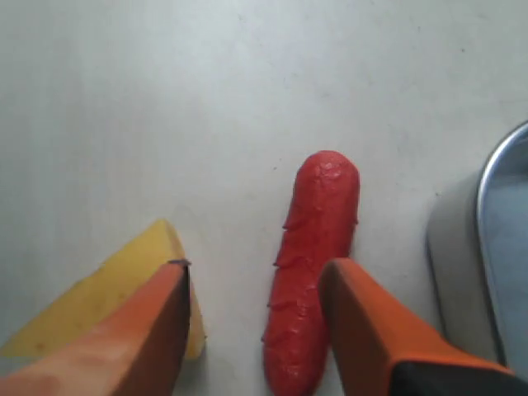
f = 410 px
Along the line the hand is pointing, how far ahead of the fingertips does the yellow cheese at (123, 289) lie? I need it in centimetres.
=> 2.2
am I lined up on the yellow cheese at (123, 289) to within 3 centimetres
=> no
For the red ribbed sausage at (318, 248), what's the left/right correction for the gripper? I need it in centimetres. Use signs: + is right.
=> 2.2
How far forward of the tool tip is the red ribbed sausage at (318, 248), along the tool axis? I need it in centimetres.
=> 3.5
